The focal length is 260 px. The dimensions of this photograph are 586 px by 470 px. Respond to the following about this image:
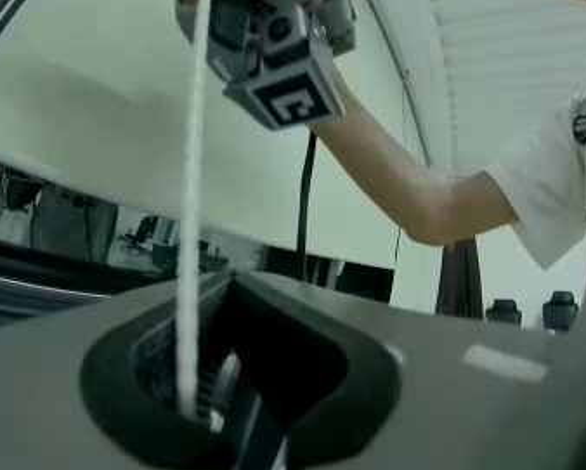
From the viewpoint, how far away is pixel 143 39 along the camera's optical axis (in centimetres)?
19.7

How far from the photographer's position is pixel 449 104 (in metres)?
2.058

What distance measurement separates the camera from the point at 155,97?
0.230m

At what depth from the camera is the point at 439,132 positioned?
7.571ft

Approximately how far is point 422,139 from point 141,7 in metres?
2.583

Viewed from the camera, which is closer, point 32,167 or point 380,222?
point 32,167

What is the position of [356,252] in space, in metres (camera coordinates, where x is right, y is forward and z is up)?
(0.198, 0.860, -0.057)

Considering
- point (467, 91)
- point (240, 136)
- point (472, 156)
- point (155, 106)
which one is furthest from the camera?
point (472, 156)

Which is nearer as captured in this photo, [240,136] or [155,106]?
[155,106]

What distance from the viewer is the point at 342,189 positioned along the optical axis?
71.7 cm

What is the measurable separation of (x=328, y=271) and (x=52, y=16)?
751 millimetres

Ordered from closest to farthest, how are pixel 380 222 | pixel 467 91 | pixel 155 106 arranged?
pixel 155 106
pixel 380 222
pixel 467 91

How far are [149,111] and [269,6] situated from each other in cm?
17.1

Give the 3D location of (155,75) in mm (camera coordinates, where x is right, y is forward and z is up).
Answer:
(-150, 222, 171)

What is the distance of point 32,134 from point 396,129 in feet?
4.720

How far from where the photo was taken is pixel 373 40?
3.109 feet

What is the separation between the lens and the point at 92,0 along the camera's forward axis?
137 millimetres

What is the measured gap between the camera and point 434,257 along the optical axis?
8.476ft

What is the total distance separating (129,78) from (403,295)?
1.773 meters

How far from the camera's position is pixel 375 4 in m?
0.938

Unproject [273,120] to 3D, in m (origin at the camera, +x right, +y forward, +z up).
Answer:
(-0.013, 0.190, 0.088)

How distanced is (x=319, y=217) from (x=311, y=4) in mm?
493

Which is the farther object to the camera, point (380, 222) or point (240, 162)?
point (380, 222)
